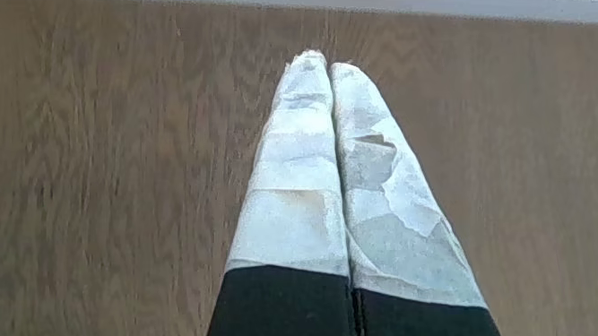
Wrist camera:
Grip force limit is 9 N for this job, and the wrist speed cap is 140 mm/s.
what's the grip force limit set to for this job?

9 N

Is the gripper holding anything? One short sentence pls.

No, there's no object visible between the fingers.

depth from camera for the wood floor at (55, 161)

68.9 cm

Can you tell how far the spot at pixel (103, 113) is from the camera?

70.7 cm

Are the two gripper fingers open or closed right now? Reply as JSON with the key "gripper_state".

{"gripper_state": "closed"}

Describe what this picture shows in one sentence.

Two gripper fingers with worn, whitish wrapped tips and black bases sit side by side in front of a brown wood-grain surface, with a pale strip along the top edge.

